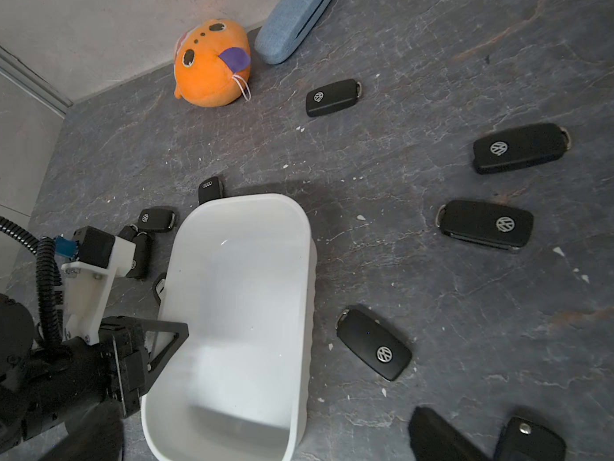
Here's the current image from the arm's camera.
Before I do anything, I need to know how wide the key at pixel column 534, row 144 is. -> 3.5 cm
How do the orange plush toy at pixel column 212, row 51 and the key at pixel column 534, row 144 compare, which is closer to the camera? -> the key
